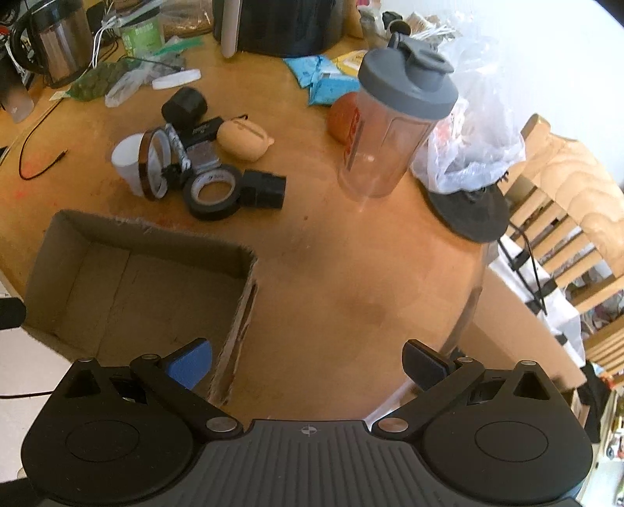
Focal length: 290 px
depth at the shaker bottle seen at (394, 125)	9.0 in
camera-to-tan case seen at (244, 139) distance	12.6 in
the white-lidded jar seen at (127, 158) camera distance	10.5 in
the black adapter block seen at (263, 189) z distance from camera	11.8 in
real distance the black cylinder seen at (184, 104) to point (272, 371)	13.8 in
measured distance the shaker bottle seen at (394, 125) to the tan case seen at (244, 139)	7.1 in
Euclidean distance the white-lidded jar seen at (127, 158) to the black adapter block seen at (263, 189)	6.6 in
